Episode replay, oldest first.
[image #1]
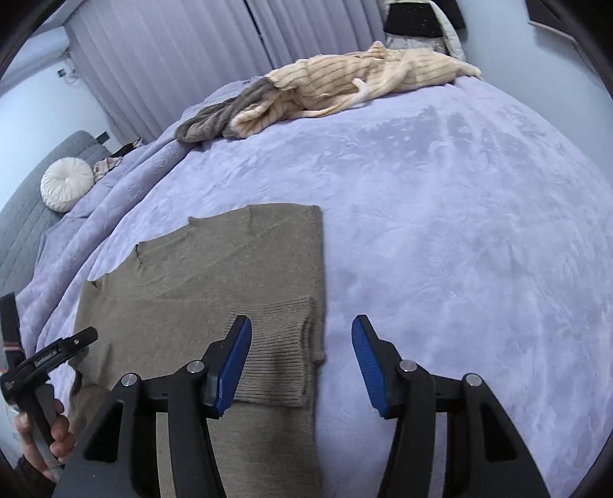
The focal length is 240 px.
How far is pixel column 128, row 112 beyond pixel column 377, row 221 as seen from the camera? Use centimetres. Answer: About 109.8 cm.
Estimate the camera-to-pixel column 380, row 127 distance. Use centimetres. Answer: About 30.3 cm.
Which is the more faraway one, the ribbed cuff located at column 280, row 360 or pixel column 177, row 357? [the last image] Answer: Pixel column 177, row 357.
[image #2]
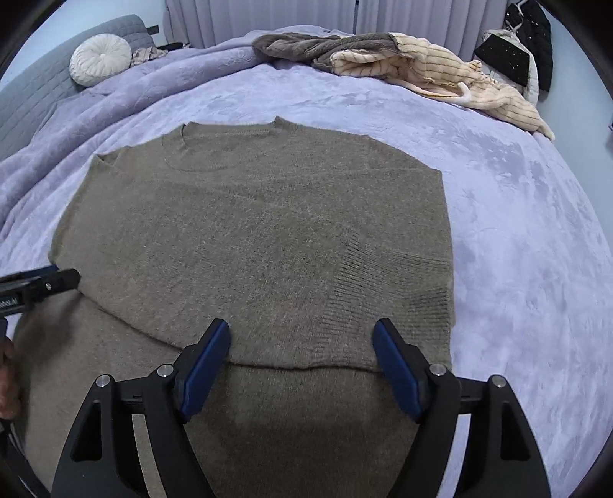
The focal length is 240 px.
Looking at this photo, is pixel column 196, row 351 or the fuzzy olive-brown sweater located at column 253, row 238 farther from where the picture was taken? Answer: The fuzzy olive-brown sweater located at column 253, row 238.
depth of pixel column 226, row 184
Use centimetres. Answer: About 19.5 cm.
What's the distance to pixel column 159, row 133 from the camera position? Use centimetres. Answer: About 26.9 cm.
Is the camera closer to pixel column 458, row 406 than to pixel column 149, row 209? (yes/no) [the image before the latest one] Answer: Yes.
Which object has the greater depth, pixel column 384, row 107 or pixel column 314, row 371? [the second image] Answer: Pixel column 384, row 107.
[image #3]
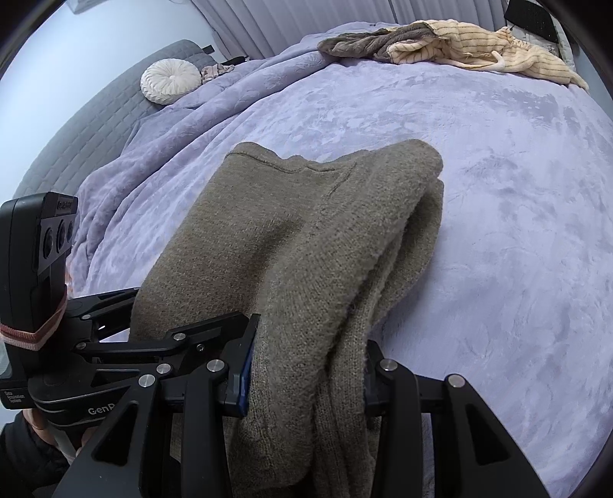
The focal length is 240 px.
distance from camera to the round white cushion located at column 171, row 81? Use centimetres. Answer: About 87.0 cm.
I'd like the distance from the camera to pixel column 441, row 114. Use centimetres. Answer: About 24.1 cm.
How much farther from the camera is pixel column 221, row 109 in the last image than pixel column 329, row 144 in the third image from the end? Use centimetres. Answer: 19.4 cm.
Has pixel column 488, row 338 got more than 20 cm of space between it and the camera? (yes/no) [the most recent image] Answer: No.
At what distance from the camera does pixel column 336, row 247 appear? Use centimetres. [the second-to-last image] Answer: About 15.5 cm.
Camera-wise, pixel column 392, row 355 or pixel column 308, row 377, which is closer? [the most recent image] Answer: Pixel column 308, row 377.
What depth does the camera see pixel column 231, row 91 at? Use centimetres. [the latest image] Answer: About 49.9 cm.
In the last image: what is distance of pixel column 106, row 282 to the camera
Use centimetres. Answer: About 37.8 cm.
